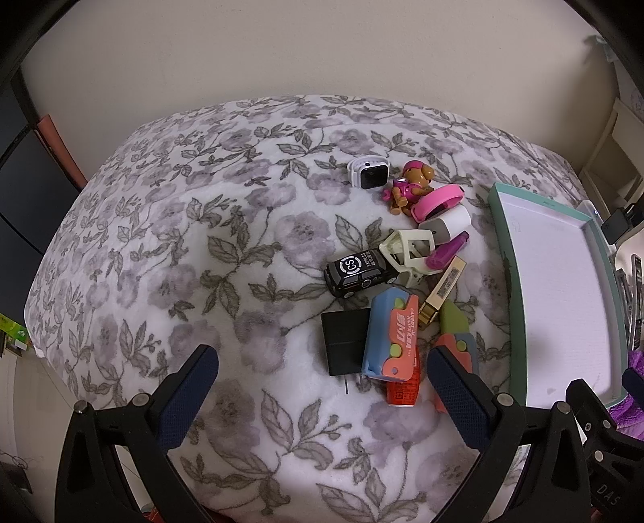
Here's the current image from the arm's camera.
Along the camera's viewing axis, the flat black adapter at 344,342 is 17.9 cm out.
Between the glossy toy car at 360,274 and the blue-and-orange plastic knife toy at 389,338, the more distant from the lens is the glossy toy car.
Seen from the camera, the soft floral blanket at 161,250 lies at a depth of 27.0 cm.
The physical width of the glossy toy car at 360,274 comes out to 3.4 cm.
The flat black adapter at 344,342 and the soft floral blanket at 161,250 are 25.5 cm apart.
